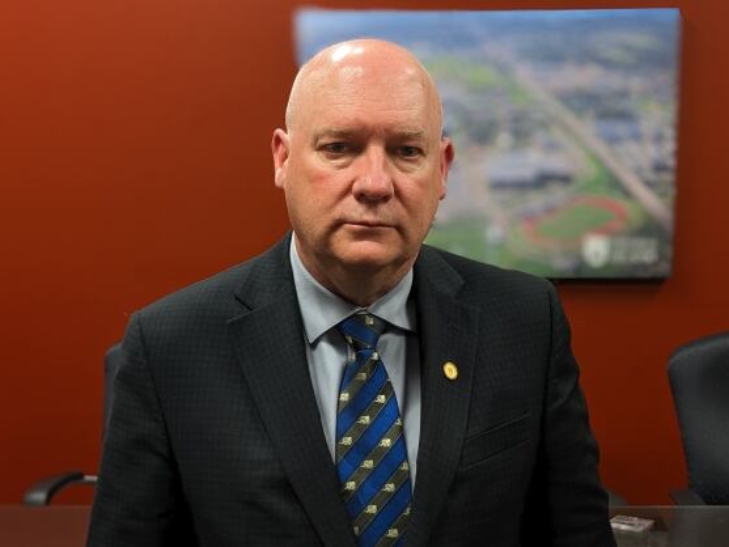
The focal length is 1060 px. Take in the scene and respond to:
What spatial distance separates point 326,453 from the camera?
1.35m

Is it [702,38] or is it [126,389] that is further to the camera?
[702,38]

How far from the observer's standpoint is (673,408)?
372 centimetres

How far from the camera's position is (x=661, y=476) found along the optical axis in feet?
12.3

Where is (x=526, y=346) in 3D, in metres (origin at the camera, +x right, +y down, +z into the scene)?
(0.23, 0.10, 1.48)

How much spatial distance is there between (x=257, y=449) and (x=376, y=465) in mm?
155

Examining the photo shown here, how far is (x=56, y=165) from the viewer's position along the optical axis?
3.68m

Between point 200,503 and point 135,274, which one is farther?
point 135,274

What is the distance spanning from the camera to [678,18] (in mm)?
3509

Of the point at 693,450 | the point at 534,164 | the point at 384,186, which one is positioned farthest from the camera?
the point at 534,164

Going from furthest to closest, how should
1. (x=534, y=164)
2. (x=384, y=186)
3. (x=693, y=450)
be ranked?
(x=534, y=164) > (x=693, y=450) > (x=384, y=186)

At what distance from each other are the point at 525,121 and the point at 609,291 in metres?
0.65

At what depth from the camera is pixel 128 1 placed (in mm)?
3628

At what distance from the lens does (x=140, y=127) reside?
3.66m

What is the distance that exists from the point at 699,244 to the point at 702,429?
81cm

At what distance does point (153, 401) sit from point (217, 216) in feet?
7.64

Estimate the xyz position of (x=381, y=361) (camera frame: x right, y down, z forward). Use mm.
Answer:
(23, 120, 1441)

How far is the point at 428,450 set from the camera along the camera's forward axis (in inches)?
53.4

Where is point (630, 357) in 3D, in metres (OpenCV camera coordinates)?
(0.92, 0.29, 3.69)

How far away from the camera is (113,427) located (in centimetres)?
140

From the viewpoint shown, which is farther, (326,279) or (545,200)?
(545,200)

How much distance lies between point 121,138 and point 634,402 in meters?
2.00

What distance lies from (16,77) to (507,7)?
1.69 m
